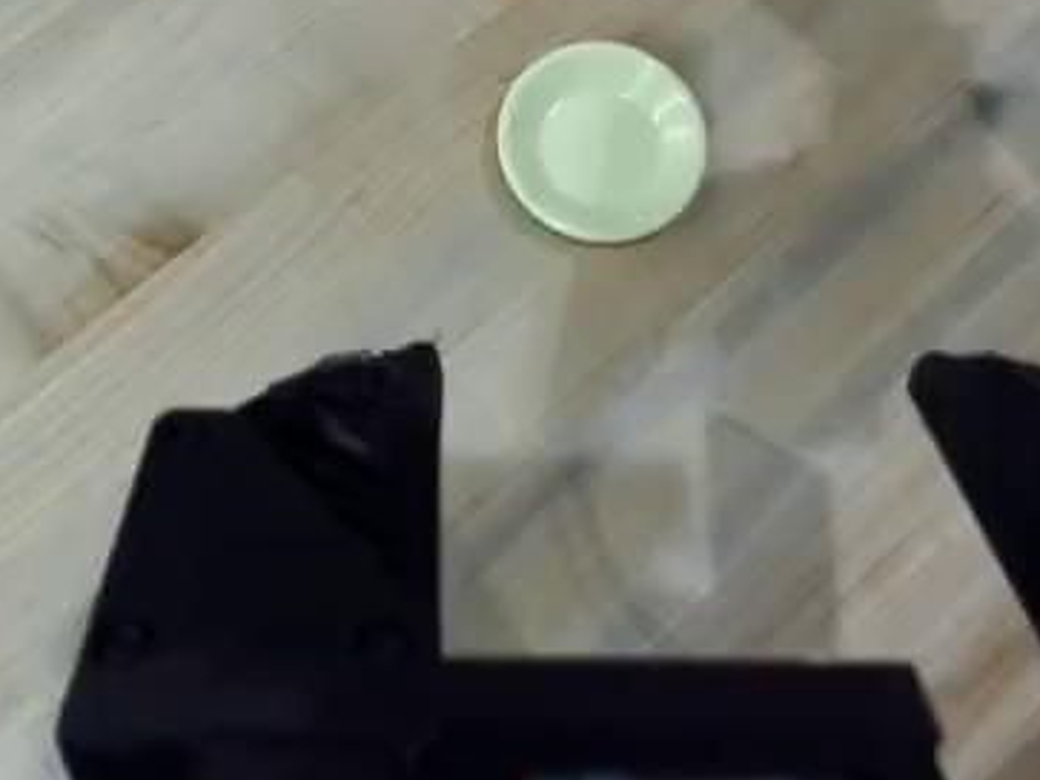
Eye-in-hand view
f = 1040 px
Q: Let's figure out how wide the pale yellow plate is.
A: 7.8 centimetres
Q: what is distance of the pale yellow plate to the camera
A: 40.0 centimetres
